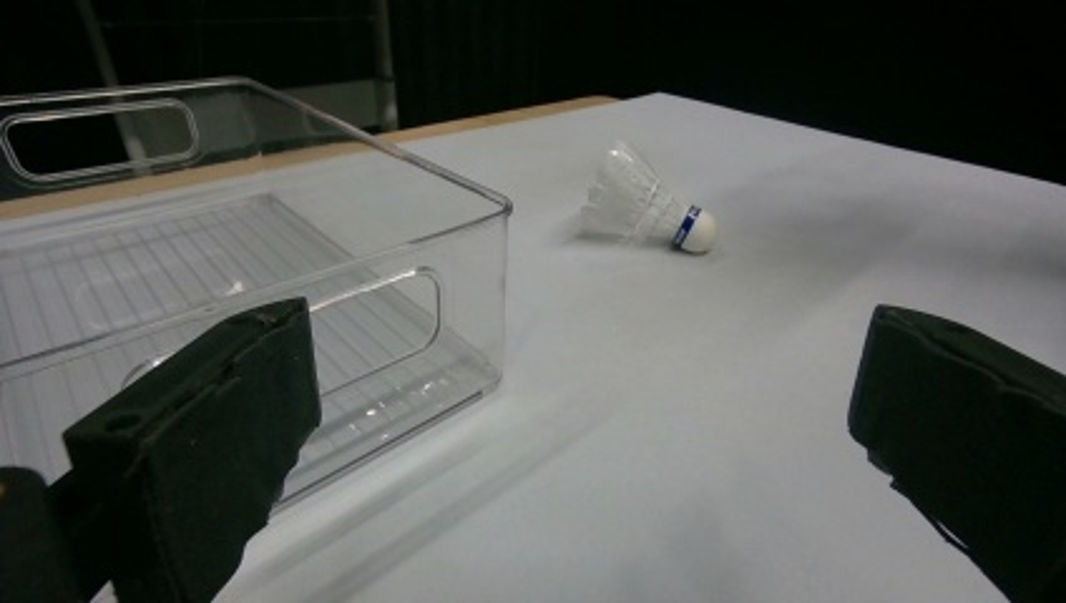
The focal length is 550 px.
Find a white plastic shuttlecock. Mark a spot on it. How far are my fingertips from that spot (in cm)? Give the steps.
Where the fingertips would meet: at (579, 338), depth ≈ 11.4 cm
White plastic shuttlecock: at (634, 212), depth ≈ 33.6 cm
Ahead = object depth − fingertip depth = 33.6 − 11.4 = 22.2 cm
Right of the fingertips ≈ 5.3 cm
Down from the fingertips ≈ -6.3 cm
Distance = √(ahead² + right² + down²) = √(22.2² + 5.3² + (-6.3)²) = 23.7 cm
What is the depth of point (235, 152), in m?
0.361
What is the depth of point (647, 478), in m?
0.189
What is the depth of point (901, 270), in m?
0.330
